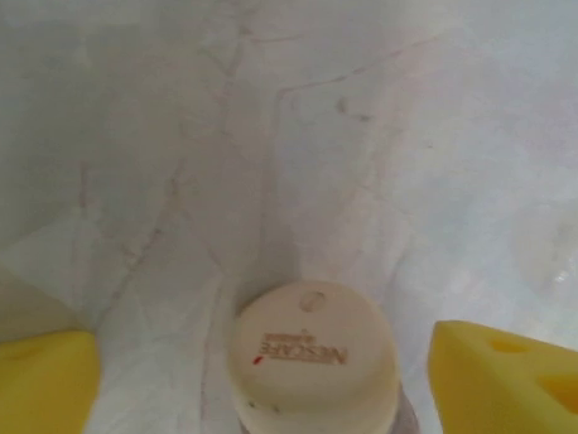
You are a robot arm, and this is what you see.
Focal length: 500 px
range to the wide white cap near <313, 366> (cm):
8.0
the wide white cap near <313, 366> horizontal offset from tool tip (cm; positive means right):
+0.9
